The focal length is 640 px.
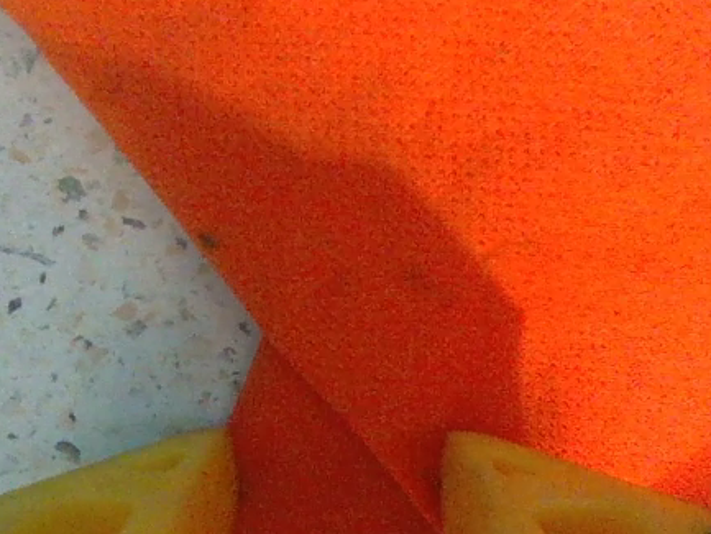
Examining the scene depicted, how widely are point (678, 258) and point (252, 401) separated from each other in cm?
6.4

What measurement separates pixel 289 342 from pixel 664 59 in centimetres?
6.5

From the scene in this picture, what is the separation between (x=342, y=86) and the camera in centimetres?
8.3

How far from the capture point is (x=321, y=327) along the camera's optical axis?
0.287ft

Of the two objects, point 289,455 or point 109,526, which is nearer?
point 109,526

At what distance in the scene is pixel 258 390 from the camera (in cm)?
9.2

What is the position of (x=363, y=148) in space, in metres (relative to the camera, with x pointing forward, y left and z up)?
(0.085, -0.001, 0.016)

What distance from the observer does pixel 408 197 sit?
8.7 cm

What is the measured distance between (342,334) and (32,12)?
0.196ft

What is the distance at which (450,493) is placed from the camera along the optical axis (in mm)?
89

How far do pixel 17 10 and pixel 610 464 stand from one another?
0.103 m

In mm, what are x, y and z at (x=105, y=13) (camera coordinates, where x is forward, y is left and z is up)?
(81, 33, 33)

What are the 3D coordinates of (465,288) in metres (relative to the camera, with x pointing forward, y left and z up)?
(0.089, -0.015, -0.003)

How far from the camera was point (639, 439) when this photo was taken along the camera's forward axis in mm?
94

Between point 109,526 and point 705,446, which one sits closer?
point 109,526

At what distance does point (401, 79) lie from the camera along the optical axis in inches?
3.30

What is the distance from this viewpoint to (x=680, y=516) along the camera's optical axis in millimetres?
69

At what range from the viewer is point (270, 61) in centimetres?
8.2

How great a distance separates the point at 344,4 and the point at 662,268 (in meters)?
0.058

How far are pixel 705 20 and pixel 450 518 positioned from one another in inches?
3.06
